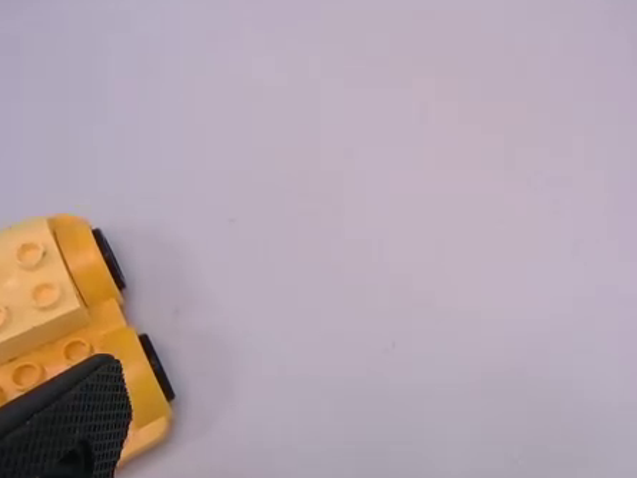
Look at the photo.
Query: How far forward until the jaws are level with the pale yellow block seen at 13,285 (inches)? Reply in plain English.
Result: The axial distance from the jaws to the pale yellow block seen at 13,285 is 3.1 inches.
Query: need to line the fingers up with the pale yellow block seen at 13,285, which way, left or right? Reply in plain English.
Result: To line up with the pale yellow block seen at 13,285, the gripper must shift left.
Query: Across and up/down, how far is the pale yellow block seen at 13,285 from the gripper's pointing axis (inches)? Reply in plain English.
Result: To line the gripper up with the pale yellow block seen at 13,285 in its own frame, it should move 4.9 inches to the left and 1.5 inches down.
